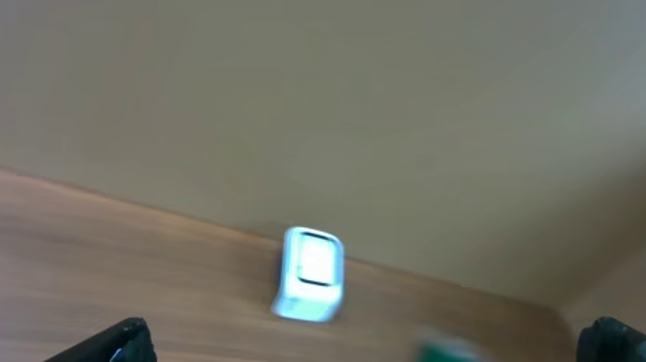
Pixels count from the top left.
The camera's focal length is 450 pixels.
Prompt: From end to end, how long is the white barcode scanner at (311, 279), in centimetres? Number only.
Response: 13.8

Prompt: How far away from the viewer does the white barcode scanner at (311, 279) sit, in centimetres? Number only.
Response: 67.5

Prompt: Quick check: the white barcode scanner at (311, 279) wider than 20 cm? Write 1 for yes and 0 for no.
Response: 0

